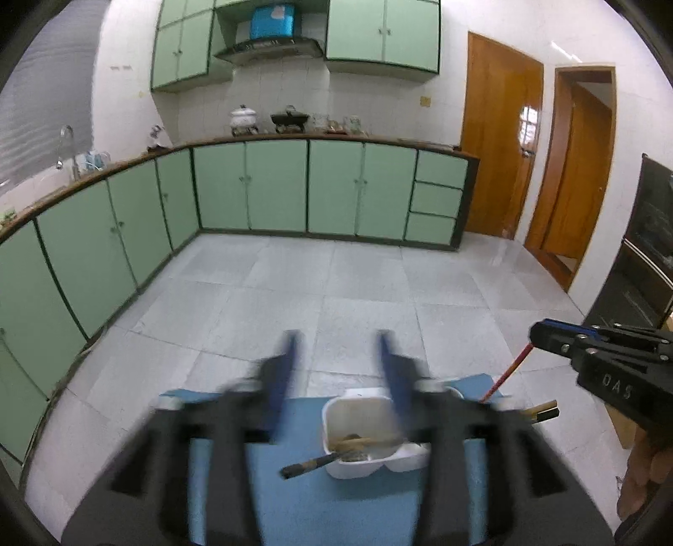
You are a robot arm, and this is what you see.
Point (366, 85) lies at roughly 1.74 m from the camera.
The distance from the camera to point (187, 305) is 1.25 m.
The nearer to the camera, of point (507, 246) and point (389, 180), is point (389, 180).
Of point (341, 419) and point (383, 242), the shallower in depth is point (341, 419).
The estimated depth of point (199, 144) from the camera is 1.59 m.
